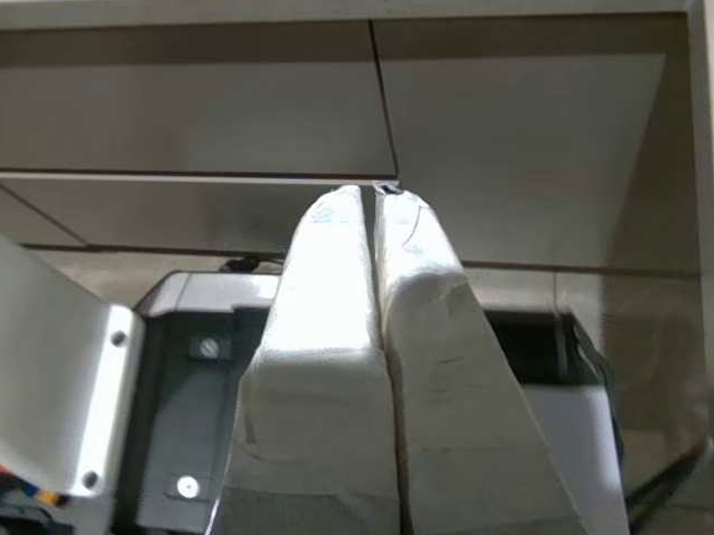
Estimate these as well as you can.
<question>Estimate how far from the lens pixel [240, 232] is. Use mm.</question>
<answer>1128 millimeters</answer>
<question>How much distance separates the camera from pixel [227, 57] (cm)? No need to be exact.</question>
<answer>61 centimeters</answer>
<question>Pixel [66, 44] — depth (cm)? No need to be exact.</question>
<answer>61 centimeters</answer>
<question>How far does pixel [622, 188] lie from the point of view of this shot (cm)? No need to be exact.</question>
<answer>80 centimeters</answer>
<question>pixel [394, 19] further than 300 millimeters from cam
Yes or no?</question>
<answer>yes</answer>
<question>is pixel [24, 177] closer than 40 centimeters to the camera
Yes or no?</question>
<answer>no</answer>
